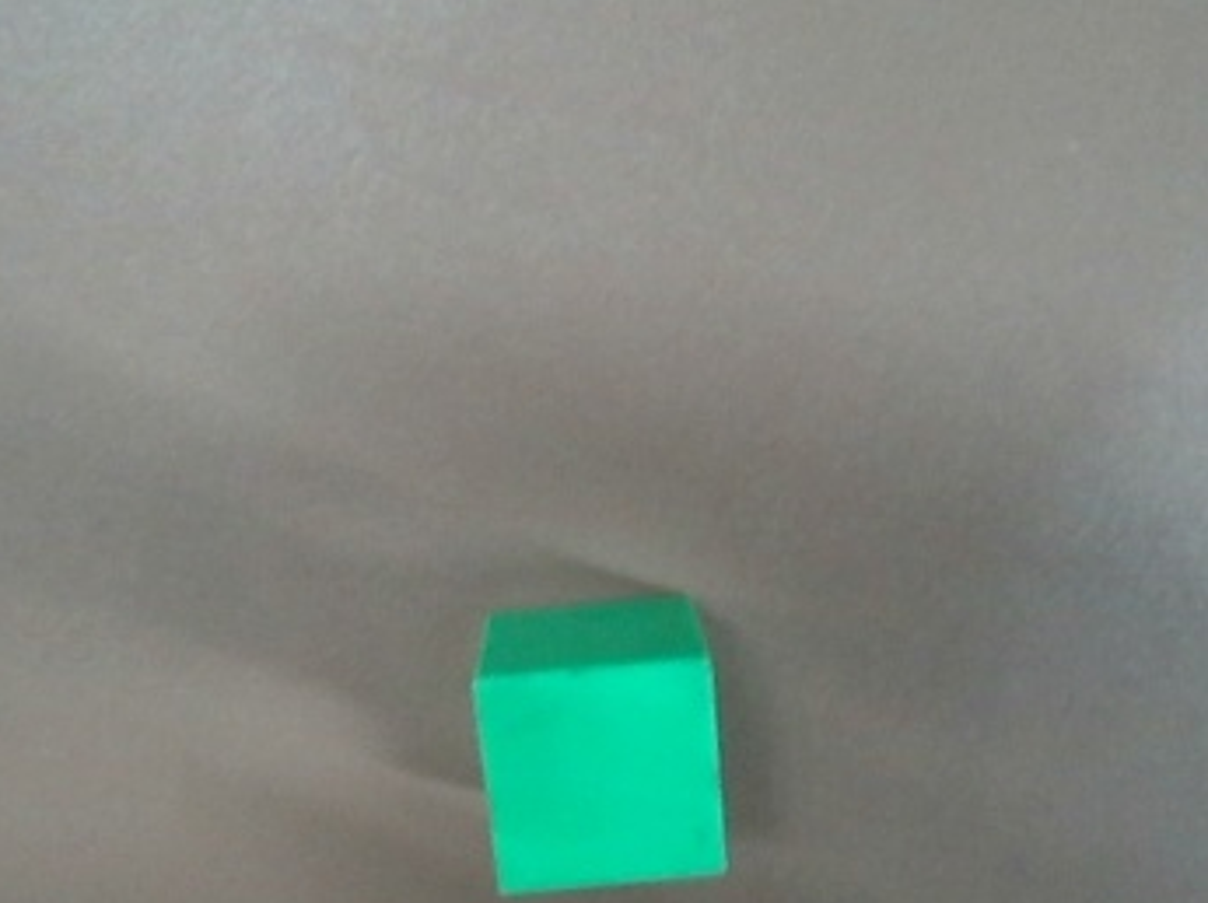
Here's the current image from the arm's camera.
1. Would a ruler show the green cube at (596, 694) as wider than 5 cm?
No.
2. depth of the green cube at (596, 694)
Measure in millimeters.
That's 183 mm.
